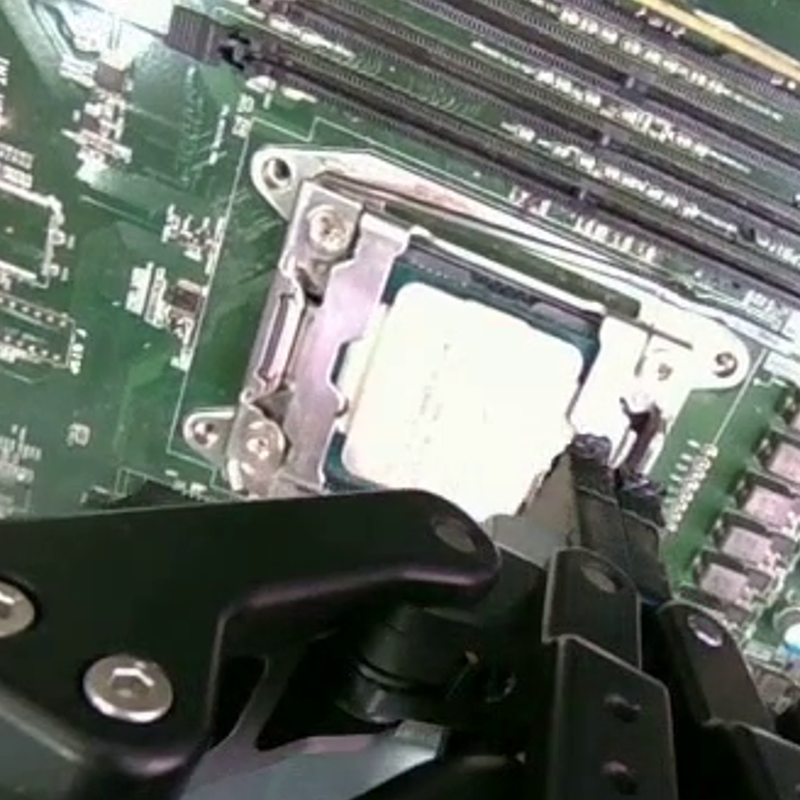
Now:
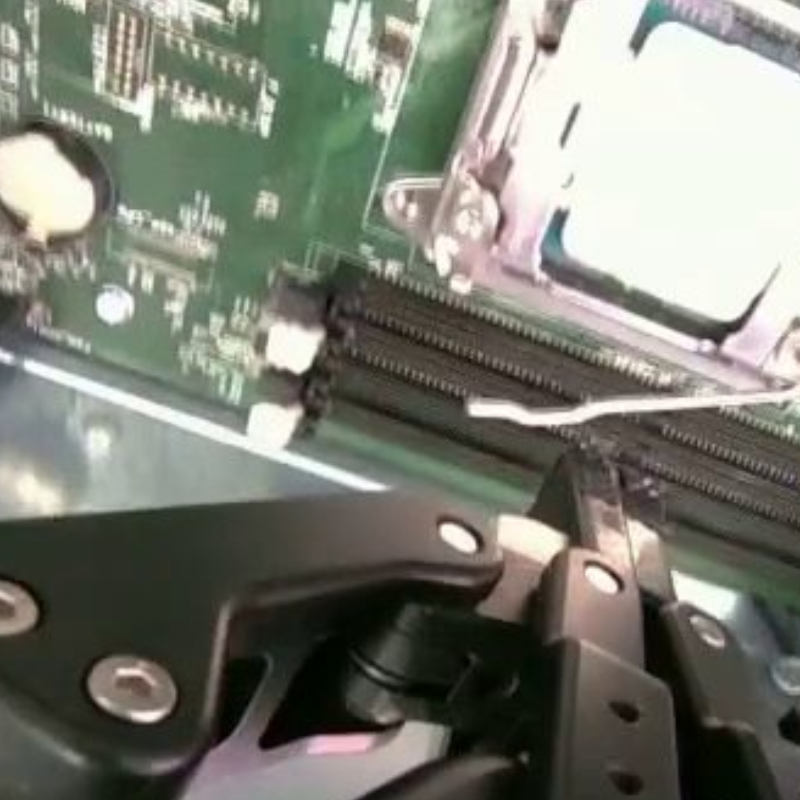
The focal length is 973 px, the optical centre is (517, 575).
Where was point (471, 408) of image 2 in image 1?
hidden
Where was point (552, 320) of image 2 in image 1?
hidden
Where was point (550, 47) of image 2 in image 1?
[317, 300]
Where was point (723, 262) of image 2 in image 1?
[487, 472]
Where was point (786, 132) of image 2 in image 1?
[525, 367]
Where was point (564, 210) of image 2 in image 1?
[342, 434]
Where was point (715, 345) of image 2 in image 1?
hidden
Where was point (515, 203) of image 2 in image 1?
[298, 429]
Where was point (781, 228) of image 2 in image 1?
[534, 446]
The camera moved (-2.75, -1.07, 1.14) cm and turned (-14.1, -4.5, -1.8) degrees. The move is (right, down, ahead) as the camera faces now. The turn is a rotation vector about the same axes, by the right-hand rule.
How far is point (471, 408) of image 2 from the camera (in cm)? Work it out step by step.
Same point in image 1: hidden, so can't triangulate
Estimated depth ≈ 21.3 cm
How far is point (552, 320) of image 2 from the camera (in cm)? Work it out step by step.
Same point in image 1: hidden, so can't triangulate
Estimated depth ≈ 19.7 cm
